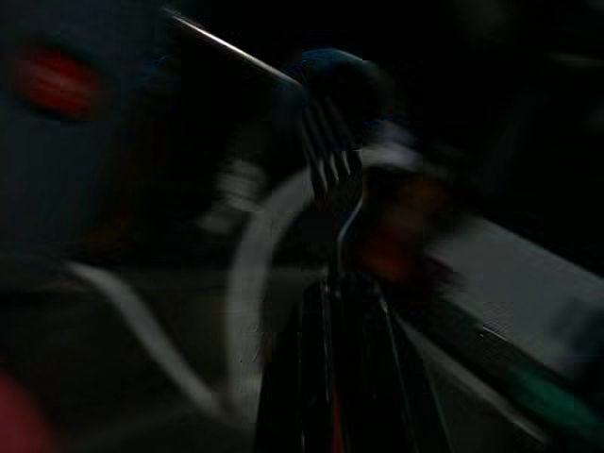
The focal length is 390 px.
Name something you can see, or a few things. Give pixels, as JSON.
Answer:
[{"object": "fork", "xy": [330, 159]}]

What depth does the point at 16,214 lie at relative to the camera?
0.26 meters

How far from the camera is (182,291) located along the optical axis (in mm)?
439

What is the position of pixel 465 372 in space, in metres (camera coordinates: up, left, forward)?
(-0.228, -0.246, 0.581)

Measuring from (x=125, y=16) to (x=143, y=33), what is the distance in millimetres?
17

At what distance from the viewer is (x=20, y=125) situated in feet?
0.79

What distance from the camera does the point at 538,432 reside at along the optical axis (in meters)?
0.51

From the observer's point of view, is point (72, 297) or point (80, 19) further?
point (72, 297)

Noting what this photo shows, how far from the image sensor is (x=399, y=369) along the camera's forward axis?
0.235 feet

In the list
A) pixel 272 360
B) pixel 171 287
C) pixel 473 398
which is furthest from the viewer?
pixel 473 398

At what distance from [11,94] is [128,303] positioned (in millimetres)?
222

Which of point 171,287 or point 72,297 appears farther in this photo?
point 171,287

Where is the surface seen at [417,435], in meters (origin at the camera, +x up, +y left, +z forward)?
(-0.034, -0.018, 0.061)

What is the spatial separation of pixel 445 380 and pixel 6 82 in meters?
0.62

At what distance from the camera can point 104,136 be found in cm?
27.4

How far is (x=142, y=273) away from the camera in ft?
1.32

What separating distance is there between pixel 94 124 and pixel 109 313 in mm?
192

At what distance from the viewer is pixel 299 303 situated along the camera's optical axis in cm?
8.9
